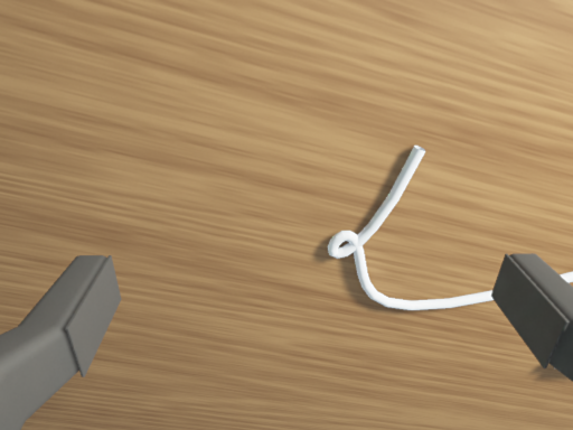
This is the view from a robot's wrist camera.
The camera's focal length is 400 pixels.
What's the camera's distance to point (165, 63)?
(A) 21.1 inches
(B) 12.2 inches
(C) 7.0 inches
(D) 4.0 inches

(C) 7.0 inches

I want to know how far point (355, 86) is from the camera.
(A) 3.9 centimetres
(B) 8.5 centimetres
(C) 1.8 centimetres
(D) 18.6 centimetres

(D) 18.6 centimetres

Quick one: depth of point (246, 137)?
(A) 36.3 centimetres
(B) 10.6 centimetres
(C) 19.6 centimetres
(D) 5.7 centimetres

(C) 19.6 centimetres

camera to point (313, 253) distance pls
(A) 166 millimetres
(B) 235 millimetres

(B) 235 millimetres

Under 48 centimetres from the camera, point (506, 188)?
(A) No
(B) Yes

(B) Yes

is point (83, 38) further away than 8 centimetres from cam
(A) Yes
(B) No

(A) Yes

